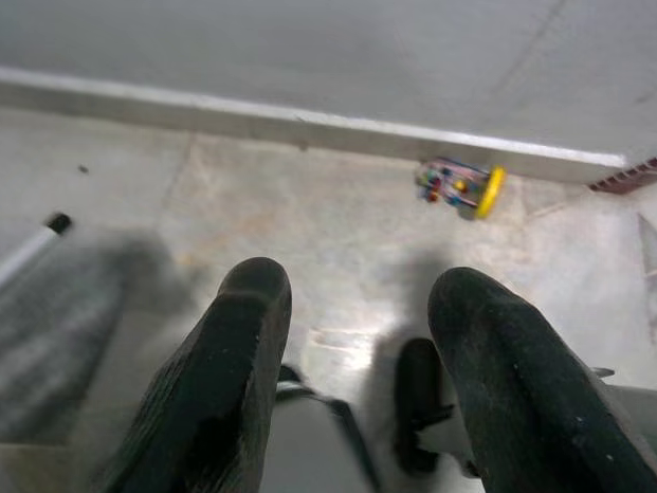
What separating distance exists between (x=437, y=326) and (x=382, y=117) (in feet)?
1.812

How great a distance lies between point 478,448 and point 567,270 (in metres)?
0.730

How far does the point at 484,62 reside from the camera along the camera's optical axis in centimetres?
47.0

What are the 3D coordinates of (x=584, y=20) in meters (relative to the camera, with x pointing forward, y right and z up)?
(0.401, 0.240, 0.212)

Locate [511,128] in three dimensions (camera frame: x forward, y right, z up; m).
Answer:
(0.600, 0.255, 0.165)

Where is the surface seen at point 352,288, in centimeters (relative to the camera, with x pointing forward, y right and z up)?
(67.2, 3.8, -6.5)

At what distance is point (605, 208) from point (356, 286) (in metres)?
0.455

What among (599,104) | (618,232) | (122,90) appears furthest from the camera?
(618,232)

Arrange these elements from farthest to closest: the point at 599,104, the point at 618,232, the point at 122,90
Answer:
the point at 618,232, the point at 122,90, the point at 599,104

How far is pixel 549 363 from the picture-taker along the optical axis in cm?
6.3

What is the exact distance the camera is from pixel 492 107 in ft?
1.816

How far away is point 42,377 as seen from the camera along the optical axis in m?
0.617

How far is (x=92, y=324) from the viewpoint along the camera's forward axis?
0.634 metres

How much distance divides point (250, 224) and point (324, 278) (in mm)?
143

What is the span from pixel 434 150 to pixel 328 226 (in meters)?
0.203

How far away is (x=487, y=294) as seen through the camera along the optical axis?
0.273 feet

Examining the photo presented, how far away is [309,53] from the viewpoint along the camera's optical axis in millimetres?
483

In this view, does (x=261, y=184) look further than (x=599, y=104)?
Yes

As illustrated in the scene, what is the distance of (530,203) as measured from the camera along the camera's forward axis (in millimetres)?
720

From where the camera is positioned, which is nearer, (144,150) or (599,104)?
(599,104)

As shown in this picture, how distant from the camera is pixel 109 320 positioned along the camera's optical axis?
0.637 meters

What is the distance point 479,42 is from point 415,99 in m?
0.123

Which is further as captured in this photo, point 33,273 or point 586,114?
point 33,273
